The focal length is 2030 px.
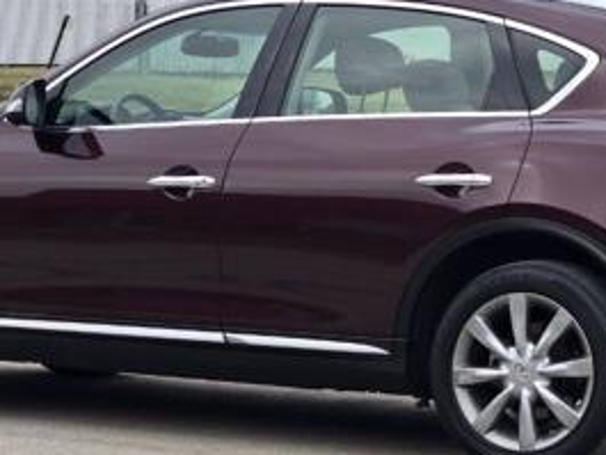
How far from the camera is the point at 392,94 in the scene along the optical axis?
292 inches

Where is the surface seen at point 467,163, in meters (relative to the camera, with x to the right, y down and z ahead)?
(0.57, -0.22, 7.08)

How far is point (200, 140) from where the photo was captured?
25.0 ft

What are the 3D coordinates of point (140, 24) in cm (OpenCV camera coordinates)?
(-64, -80, 801)

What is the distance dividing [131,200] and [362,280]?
3.28ft

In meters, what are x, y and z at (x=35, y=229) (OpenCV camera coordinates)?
(-1.03, 0.01, 7.87)

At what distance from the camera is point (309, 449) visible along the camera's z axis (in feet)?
25.4

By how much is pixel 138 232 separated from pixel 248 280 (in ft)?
1.64

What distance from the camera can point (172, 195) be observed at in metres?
7.57

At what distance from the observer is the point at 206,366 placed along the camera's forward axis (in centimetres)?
761

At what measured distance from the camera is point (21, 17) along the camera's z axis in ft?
138

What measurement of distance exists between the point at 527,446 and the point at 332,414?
5.32 feet

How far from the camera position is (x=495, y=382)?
279 inches

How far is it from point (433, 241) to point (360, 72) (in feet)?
2.60

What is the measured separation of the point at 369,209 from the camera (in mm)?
7193

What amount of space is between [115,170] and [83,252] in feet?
1.11

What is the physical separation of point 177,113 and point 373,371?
132cm

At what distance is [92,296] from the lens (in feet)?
25.5
